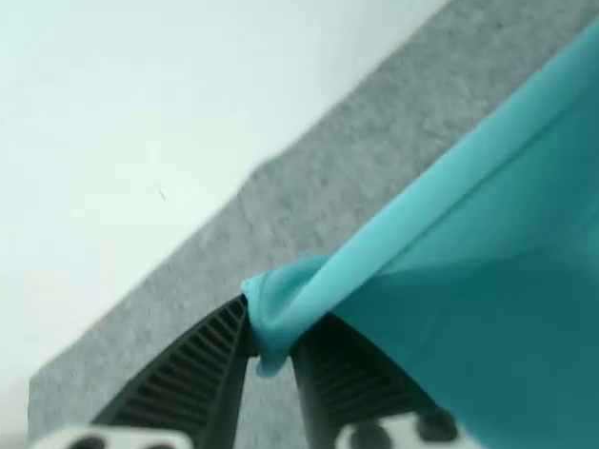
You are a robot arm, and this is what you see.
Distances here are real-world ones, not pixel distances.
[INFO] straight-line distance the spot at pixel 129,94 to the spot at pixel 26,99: 5.8 centimetres
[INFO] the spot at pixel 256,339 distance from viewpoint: 11.9 centimetres
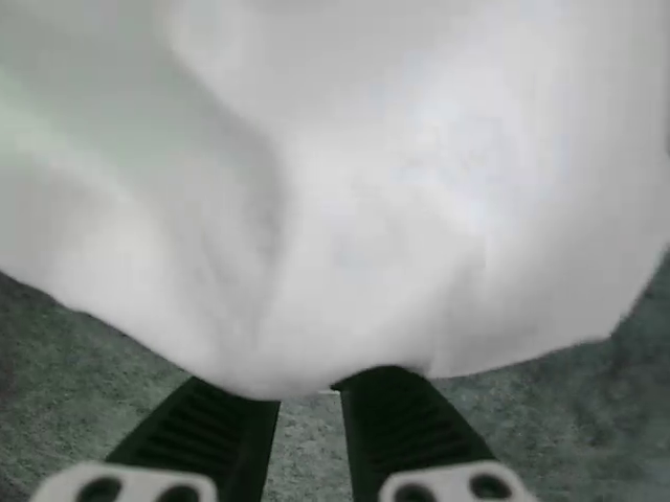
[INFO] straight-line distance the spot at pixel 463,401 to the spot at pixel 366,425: 6.0 centimetres
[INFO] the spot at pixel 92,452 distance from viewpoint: 18.4 centimetres
